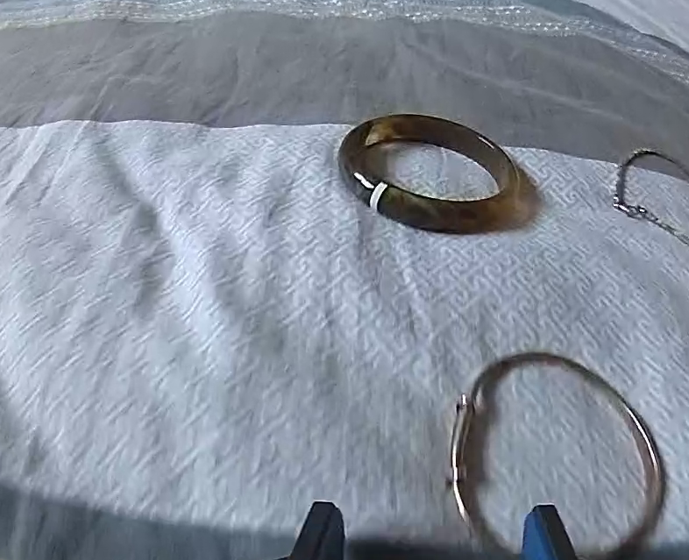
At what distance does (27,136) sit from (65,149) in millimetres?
36

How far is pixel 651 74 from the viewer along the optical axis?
0.330m

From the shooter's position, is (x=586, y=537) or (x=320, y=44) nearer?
(x=586, y=537)

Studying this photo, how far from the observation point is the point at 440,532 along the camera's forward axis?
0.128 m

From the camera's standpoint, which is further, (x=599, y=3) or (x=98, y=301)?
(x=599, y=3)

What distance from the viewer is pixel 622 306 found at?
0.593 feet

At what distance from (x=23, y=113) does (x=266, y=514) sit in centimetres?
26.5

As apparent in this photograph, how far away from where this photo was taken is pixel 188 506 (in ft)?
0.429

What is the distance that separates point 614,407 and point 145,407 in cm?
14.5

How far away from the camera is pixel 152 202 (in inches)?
8.21

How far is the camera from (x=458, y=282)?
182 mm

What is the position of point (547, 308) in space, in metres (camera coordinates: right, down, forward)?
(0.070, 0.009, 0.177)

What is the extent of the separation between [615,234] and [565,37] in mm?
218

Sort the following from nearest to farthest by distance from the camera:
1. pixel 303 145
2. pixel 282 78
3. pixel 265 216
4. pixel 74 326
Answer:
pixel 74 326
pixel 265 216
pixel 303 145
pixel 282 78

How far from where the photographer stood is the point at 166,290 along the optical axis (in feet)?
0.583

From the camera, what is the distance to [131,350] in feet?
0.531

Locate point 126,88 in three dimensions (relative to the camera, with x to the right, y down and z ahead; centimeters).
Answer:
(-12.5, -11.1, 27.6)
